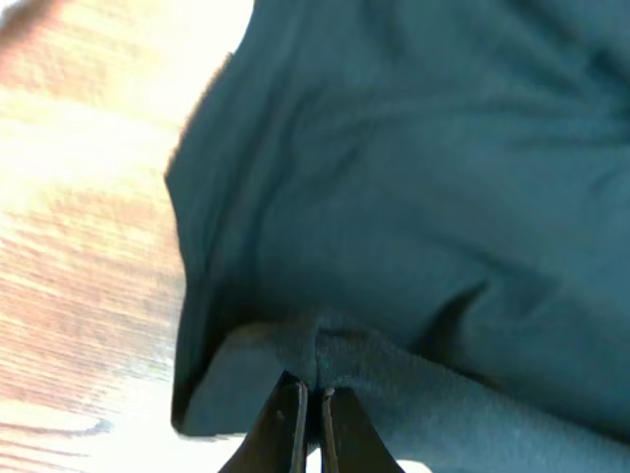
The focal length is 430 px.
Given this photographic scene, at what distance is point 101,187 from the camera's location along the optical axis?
0.22 meters

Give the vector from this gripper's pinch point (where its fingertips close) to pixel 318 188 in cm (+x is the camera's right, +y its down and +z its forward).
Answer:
(0.2, -6.0, 13.8)

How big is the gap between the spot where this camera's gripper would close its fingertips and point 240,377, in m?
0.14

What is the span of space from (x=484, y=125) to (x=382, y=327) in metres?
0.13

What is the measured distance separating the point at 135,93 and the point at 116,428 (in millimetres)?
183

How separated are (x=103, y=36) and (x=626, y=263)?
31.6cm

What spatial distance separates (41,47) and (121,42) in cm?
4.0

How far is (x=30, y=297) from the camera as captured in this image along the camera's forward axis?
0.23 meters

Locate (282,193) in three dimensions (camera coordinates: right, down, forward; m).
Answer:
(-0.017, -0.023, 0.231)

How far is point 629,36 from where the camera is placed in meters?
0.23

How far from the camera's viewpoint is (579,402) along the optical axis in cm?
25.5

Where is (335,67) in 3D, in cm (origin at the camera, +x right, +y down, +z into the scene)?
(1.1, -8.8, 22.2)

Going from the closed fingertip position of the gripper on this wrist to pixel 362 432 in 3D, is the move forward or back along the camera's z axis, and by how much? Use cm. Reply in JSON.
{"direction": "back", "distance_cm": 3.1}

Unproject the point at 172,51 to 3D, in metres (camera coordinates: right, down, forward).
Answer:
(-0.073, -0.095, 0.219)

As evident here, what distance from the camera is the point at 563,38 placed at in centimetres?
23.0

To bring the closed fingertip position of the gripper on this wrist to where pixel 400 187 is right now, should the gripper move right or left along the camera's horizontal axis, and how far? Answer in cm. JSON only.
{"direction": "right", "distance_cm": 4.8}

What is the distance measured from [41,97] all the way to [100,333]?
4.96 inches

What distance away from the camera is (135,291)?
0.23m

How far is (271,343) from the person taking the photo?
0.23 metres

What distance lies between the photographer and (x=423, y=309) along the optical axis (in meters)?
0.24

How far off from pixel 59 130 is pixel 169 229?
0.245ft

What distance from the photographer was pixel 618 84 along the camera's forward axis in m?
0.23
